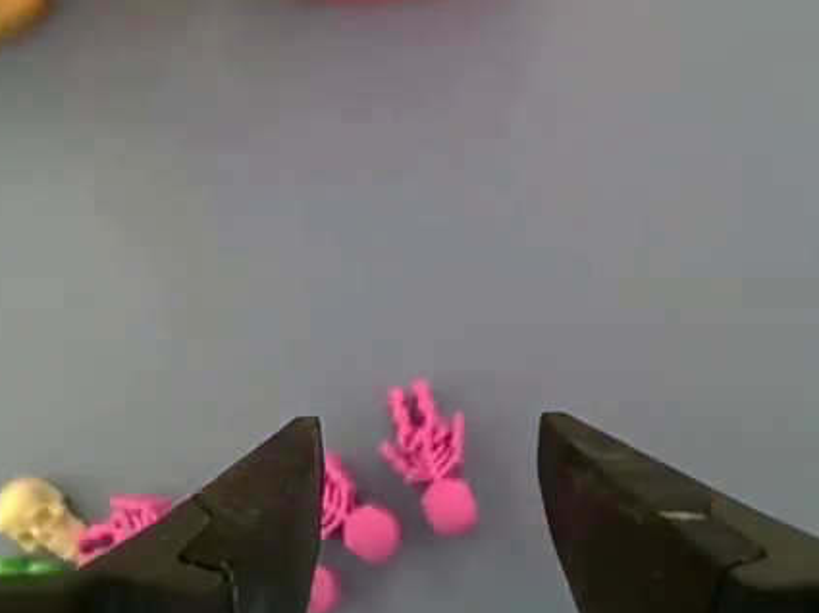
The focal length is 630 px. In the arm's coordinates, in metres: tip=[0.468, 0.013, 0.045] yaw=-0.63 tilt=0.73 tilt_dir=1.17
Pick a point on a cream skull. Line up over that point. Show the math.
Cream skull: pixel (39, 511)
Spot straight below the gripper: (443, 477)
Gap right in the picture ≈ -0.099 m
Gap up in the picture ≈ -0.007 m
Picture right, in the arm's axes = (cos(yaw), sin(yaw)) = (cos(-0.63), sin(-0.63)) = (0.808, -0.589)
Picture up, in the arm's axes = (-sin(yaw), cos(yaw)) = (0.589, 0.808)
Move = gap right * picture right + gap up * picture up = -0.099 * (0.808, -0.589) + (-0.007) * (0.589, 0.808) = (-0.084, 0.053) m
Goal = tip + move = (0.468, 0.013) + (-0.084, 0.053) = (0.384, 0.066) m
Length of the move = sqrt((-0.084)^2 + 0.053^2) = 0.099 m
Lined up before the move (within 0.02 m)? 0.099 >= 0.02, so no
